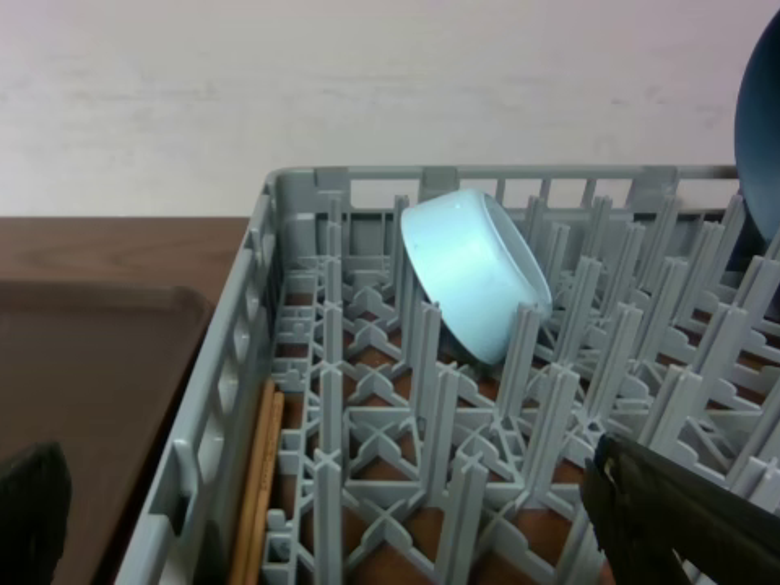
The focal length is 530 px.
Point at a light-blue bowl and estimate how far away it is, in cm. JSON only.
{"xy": [470, 252], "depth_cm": 29.6}
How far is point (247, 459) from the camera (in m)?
0.282
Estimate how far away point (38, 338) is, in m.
0.416
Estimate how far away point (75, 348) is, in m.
0.405
